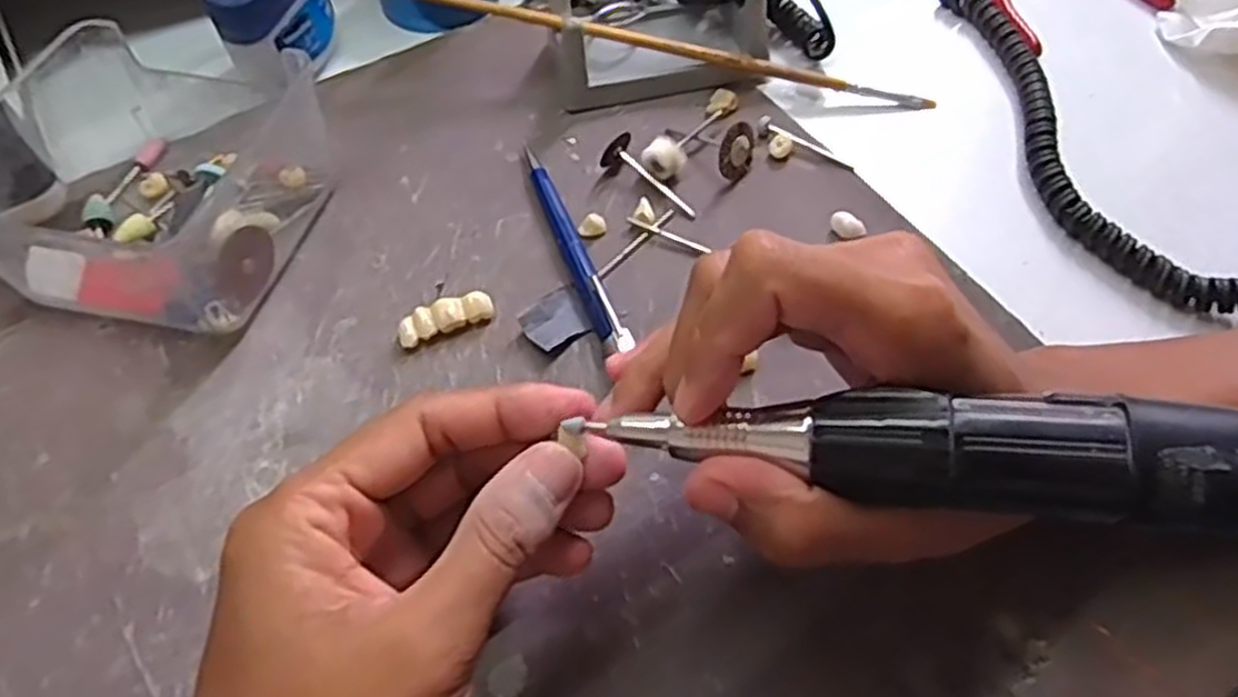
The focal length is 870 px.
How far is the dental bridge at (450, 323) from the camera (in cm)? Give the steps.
Edge pixels: (397, 334), (492, 300)
True span ~ 3.7 cm
Span in the image = sqrt((492 - 397)**2 + (334 - 300)**2) = 101 px
Distance = focal length * true span / span in the image = 870 * 3.7 / 101 = 31.9 cm
